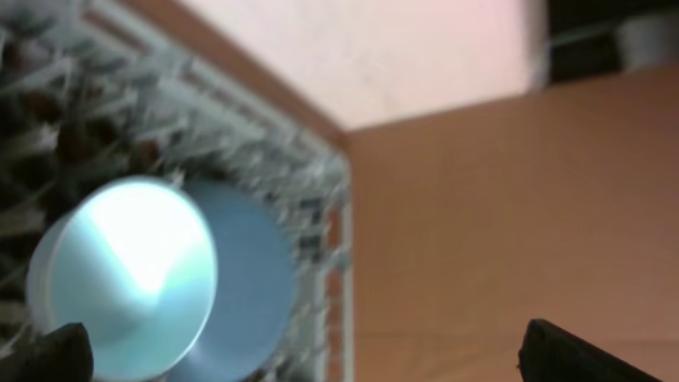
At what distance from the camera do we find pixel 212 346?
0.336 meters

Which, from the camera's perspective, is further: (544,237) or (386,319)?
(386,319)

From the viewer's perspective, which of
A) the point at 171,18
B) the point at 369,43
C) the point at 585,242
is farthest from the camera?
the point at 585,242

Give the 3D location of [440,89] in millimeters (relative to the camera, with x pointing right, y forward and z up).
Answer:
(174, 747, 176)

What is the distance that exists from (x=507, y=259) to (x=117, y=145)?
0.614 metres

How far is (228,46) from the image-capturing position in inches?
22.82

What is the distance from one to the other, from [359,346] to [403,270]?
0.554ft

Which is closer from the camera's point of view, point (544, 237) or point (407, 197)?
point (544, 237)

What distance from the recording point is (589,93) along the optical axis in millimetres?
717

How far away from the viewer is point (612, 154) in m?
0.682

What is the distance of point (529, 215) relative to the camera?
716mm

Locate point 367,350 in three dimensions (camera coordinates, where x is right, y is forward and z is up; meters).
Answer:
(0.051, 0.786, -0.302)

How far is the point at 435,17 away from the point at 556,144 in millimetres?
323

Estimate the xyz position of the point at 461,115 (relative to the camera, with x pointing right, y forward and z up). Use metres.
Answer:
(0.227, 0.807, 0.142)

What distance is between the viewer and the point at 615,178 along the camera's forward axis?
2.208ft

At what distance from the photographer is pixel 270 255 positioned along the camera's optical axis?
0.406 meters

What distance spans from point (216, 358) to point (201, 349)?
0.020 m

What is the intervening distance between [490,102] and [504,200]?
184 mm

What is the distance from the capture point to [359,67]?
665 mm

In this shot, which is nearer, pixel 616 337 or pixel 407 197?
pixel 616 337

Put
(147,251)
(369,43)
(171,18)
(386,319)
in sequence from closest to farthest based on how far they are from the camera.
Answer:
(147,251)
(171,18)
(369,43)
(386,319)

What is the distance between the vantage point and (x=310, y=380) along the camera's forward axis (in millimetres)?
560

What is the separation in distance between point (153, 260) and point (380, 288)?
1.882 ft
